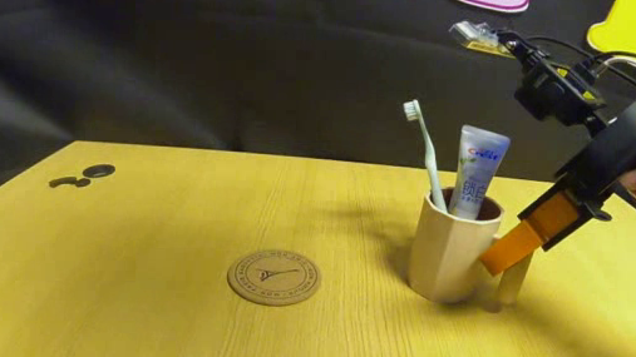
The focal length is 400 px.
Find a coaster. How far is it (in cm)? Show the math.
Position in the image: (274, 277)
Endpoints: (227, 278), (321, 278)
Span in the image = 321 - 227 = 94 px
Actual span ≈ 9.3 cm
Distance = focal length * actual span / span in the image = 400 * 9.3 / 94 = 39.6 cm
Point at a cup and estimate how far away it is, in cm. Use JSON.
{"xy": [453, 246], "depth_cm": 34.5}
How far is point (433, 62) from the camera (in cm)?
57.4
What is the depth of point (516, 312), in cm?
36.7
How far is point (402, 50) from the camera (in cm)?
56.4
